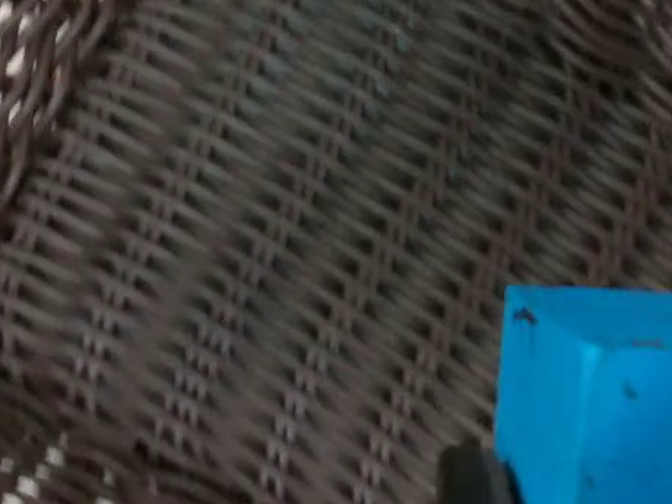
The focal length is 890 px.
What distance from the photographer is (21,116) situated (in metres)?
0.197

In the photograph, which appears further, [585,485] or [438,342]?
[438,342]

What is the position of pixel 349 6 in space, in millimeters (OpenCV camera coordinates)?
(3, -55, 202)

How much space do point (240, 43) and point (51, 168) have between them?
5.1 centimetres

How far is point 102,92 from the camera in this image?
0.662 ft

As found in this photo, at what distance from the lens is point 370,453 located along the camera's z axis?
7.74 inches

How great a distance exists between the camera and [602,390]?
0.089 m

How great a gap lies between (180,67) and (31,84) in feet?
0.105

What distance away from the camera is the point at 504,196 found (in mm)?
199

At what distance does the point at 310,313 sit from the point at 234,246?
0.023 m

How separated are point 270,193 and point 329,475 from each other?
6.4 cm

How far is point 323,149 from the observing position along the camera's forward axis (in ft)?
0.658

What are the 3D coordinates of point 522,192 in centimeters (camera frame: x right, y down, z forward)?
(4.2, -1.3, 19.9)

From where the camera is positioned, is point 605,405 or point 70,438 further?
point 70,438

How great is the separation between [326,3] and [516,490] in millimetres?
132

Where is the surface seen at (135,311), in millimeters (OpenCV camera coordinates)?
(-45, 13, 199)

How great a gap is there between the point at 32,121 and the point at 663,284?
5.68 inches

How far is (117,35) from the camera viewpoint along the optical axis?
202 mm

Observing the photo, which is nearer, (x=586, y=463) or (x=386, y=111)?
(x=586, y=463)

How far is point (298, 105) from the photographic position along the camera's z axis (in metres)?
0.201

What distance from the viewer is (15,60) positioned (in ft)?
0.631
